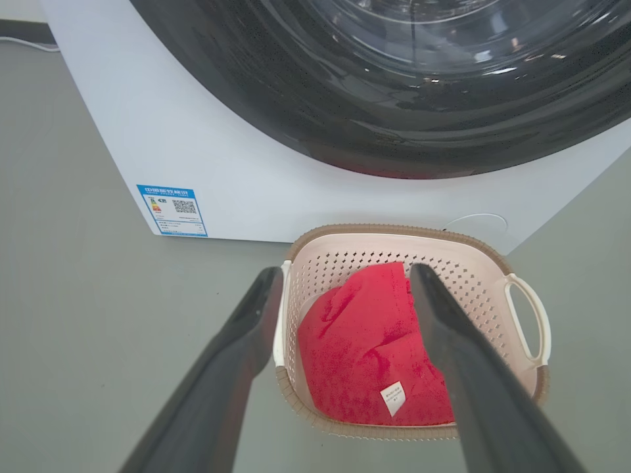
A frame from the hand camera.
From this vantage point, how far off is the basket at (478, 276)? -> 16.5 inches
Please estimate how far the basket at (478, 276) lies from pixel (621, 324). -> 14.3 inches
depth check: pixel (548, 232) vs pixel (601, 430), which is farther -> Pixel (548, 232)
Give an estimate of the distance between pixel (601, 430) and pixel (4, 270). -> 35.9 inches
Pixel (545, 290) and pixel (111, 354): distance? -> 27.3 inches
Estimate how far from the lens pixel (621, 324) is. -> 20.2 inches
